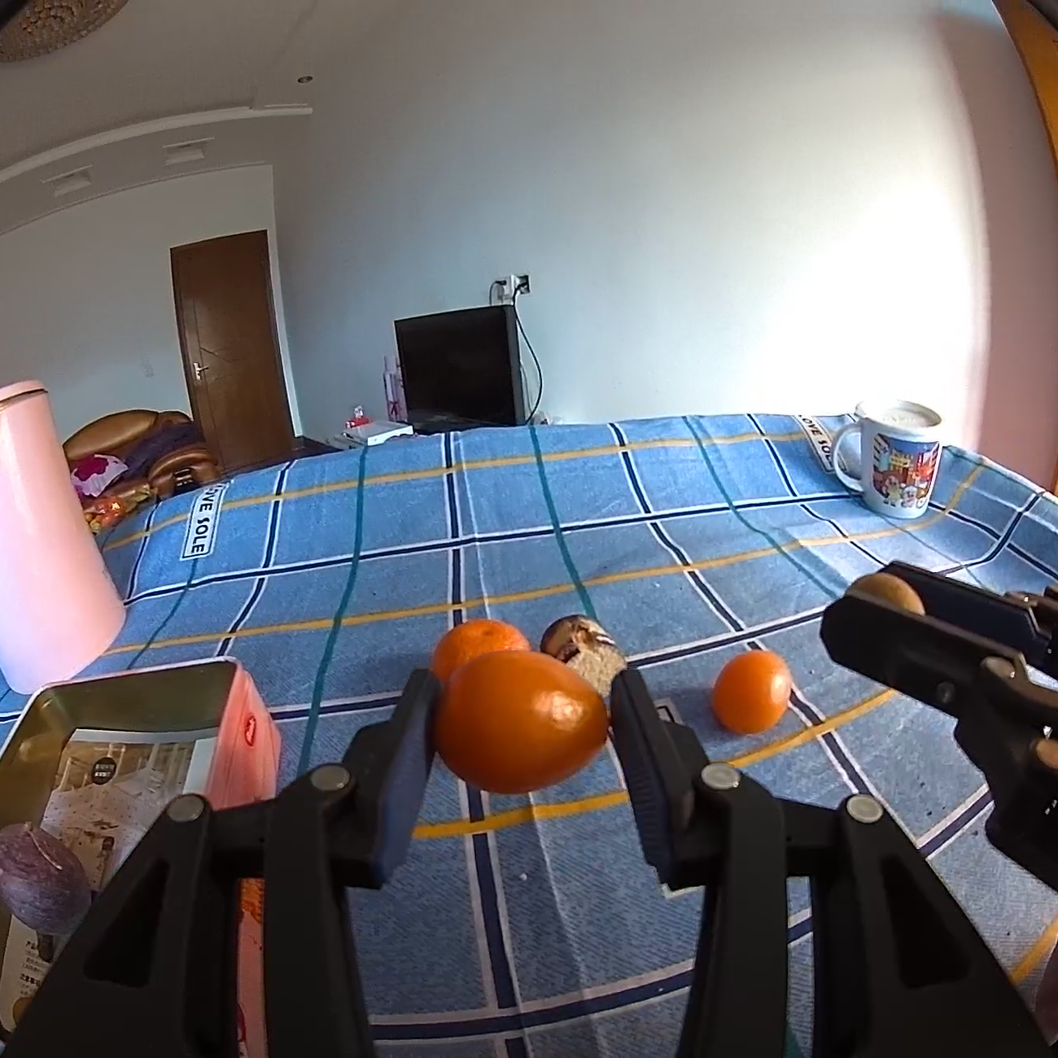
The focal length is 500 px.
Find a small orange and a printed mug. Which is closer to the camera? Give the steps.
Small orange: pixel (518, 721), depth ≈ 9.9 cm
Printed mug: pixel (898, 435), depth ≈ 34.0 cm
Depths: 9.9 < 34.0
Closer to the camera: small orange
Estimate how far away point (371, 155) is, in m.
1.956
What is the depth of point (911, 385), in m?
0.836
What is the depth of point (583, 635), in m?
0.227
